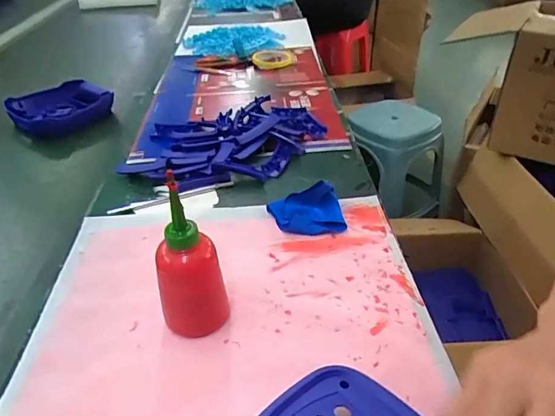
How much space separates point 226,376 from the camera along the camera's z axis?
41.8cm

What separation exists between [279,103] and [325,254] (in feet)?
1.630

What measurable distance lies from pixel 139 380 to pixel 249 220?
0.254 meters

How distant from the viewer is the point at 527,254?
4.780 ft

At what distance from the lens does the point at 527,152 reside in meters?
1.184

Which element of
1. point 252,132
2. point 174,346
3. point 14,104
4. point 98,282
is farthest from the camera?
point 14,104

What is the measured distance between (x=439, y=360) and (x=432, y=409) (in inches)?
1.88

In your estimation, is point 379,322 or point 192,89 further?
point 192,89

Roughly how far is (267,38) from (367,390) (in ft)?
3.730

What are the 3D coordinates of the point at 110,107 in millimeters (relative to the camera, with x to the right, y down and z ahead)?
(-344, -209, 930)

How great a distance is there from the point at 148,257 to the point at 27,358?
160mm

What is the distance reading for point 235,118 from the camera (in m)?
0.852

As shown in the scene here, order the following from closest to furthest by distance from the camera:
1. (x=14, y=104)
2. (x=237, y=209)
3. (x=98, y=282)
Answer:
(x=98, y=282), (x=237, y=209), (x=14, y=104)

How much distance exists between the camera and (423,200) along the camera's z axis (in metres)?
1.878

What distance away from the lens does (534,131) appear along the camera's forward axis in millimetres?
1167

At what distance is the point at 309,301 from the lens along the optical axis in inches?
18.99

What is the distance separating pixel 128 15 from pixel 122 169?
1297 mm

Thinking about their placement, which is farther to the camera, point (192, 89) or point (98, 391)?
point (192, 89)

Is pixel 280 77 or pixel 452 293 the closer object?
pixel 280 77

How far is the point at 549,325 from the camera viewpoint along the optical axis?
0.296m

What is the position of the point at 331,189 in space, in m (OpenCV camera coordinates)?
(0.076, -0.026, 0.632)

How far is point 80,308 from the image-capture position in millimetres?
494

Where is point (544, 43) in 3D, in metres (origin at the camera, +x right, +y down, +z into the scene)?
(0.645, -0.398, 1.065)
